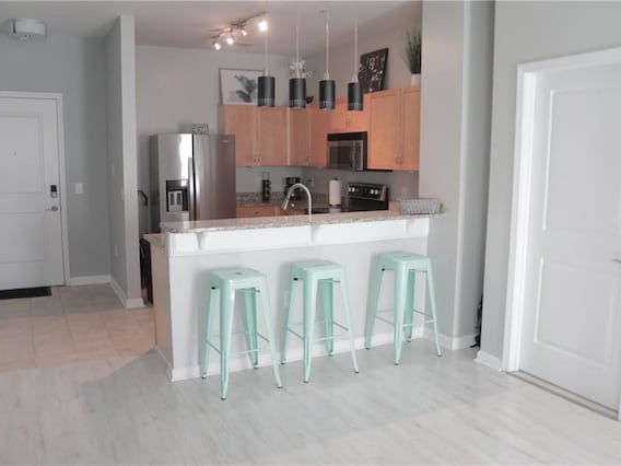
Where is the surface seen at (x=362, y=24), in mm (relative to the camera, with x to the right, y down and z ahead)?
(486, -1948, 5404)

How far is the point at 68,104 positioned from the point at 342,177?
10.1 ft

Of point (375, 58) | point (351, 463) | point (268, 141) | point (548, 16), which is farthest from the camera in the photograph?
point (268, 141)

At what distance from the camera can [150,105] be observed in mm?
6617

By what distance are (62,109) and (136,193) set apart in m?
1.53

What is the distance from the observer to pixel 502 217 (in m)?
3.81

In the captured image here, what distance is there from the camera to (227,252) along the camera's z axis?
382 centimetres

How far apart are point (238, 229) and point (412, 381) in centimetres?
149

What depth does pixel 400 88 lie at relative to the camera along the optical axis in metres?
4.89

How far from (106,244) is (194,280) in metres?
3.18

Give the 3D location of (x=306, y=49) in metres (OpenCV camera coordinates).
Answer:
(-0.04, -2.15, 6.79)

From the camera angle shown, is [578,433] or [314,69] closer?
[578,433]

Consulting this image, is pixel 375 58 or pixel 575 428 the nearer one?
pixel 575 428

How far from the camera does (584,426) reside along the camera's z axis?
3.06 m

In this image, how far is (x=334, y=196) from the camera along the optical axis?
642cm

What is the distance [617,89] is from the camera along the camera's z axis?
122 inches

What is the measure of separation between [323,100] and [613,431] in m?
2.56

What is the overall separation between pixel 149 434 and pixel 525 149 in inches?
108

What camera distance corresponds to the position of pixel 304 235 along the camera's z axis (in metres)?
4.04

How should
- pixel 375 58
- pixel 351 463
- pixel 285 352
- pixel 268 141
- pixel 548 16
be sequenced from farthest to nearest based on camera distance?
pixel 268 141 → pixel 375 58 → pixel 285 352 → pixel 548 16 → pixel 351 463

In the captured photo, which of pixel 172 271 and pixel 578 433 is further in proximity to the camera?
pixel 172 271

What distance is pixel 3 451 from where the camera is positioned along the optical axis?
2837mm

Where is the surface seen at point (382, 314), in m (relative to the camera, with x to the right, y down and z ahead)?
(0.55, 0.62, 4.41)
